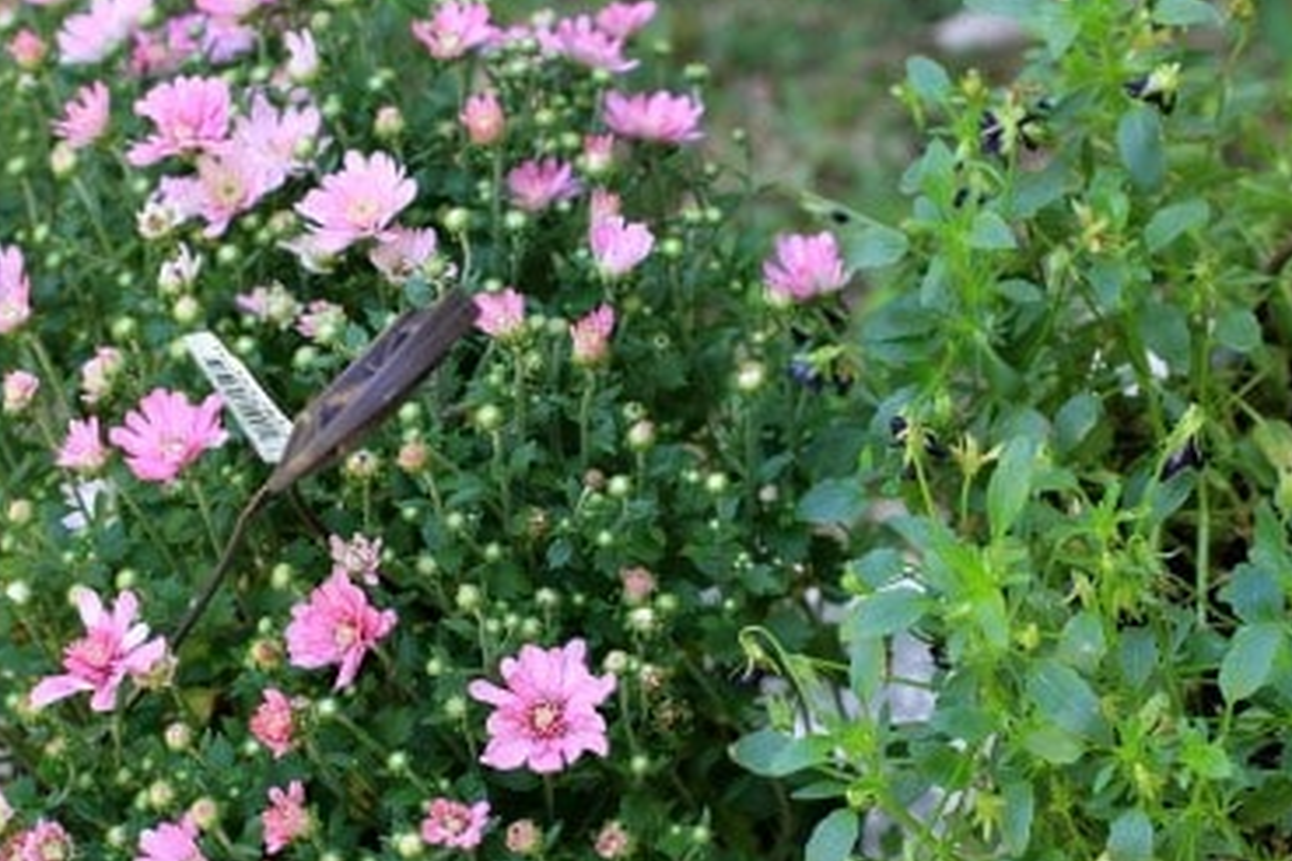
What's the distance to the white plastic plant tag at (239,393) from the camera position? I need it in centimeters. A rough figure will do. 123 cm
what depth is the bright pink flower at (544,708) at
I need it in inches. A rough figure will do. 48 in
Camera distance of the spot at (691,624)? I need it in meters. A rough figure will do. 1.29 m
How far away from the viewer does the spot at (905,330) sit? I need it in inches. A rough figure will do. 51 in
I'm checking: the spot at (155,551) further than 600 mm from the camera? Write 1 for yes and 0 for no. 1
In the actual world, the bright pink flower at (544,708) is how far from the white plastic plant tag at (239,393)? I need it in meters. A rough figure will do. 0.14 m
